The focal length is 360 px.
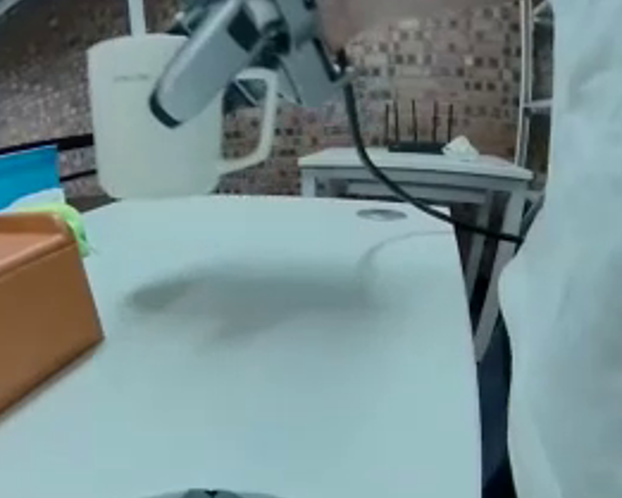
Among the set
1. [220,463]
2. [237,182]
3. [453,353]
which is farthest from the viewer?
[237,182]

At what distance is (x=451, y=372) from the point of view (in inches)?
7.30

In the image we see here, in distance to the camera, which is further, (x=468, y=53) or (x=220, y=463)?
(x=468, y=53)

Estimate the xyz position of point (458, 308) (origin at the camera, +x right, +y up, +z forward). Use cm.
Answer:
(10.6, -3.9, 25.7)

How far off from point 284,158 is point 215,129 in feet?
6.829

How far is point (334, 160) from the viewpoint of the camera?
136.4 cm

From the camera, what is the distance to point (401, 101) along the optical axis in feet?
6.499

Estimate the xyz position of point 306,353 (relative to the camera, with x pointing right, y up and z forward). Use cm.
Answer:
(-0.1, -5.8, 19.6)

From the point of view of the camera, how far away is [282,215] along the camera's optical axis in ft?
1.661

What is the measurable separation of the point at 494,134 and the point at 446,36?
546 mm

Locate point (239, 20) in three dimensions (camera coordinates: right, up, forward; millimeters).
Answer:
(-35, 135, 197)

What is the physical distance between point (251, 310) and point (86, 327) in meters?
0.110

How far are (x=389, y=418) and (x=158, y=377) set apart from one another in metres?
0.116

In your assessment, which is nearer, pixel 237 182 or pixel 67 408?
pixel 67 408

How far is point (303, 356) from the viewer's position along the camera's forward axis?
193mm

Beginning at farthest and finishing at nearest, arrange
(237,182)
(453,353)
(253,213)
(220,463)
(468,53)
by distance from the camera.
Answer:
(237,182)
(468,53)
(253,213)
(453,353)
(220,463)

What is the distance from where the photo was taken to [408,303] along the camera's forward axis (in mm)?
261

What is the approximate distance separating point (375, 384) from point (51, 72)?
3.573 metres

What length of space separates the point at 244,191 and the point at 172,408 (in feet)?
7.564

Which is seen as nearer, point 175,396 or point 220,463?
point 220,463

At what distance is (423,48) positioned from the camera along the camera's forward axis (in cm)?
187.7

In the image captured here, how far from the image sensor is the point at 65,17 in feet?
7.564

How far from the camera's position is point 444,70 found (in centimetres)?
187.8
